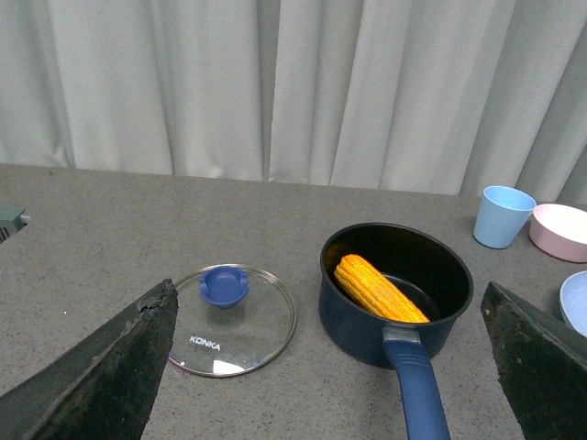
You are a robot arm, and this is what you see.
How far should you strafe to line up with the lid knob at pixel 225,283? Left 8.8 centimeters
With 60 centimeters more along my pointing direction, would I still be short of the pot at pixel 425,269? (Y/N) N
Forward gap along the approach axis between gripper tips and the lid knob at pixel 225,283? Roughly 25.4 centimeters
Give me the range from the camera to the corn at pixel 361,280. Roughly 43.1 centimeters
Could you tell me how far to the left or right the corn at pixel 361,280 is from the fingers? Right 7.1 centimeters
How far must I translate sideways so my jaws align with the pot at pixel 425,269? Right 16.1 centimeters
